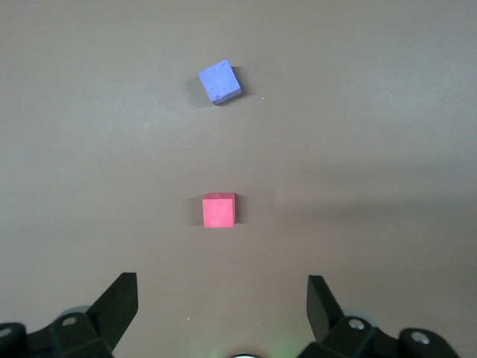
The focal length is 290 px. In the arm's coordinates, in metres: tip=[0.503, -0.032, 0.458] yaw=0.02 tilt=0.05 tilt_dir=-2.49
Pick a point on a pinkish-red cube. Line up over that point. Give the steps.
Pinkish-red cube: at (218, 204)
Spot straight below the gripper: (245, 184)
Offset right in the image ≈ -0.055 m
Offset up in the image ≈ -0.031 m
Image right, in the arm's axes = (cos(yaw), sin(yaw)) = (cos(0.02), sin(0.02)) = (1.000, 0.020)
Image up, in the arm's axes = (-sin(yaw), cos(yaw)) = (-0.020, 1.000)
Move = offset right × image right + offset up × image up = -0.055 × (1.000, 0.020) + (-0.031) × (-0.020, 1.000) = (-0.054, -0.032) m
Target = tip + move = (0.503, -0.032) + (-0.054, -0.032) = (0.449, -0.064) m
Length of the move = √((-0.054)² + (-0.032)²) = 0.063 m
Already lined up (within 0.02 m)? 0.063 ≥ 0.02, so no
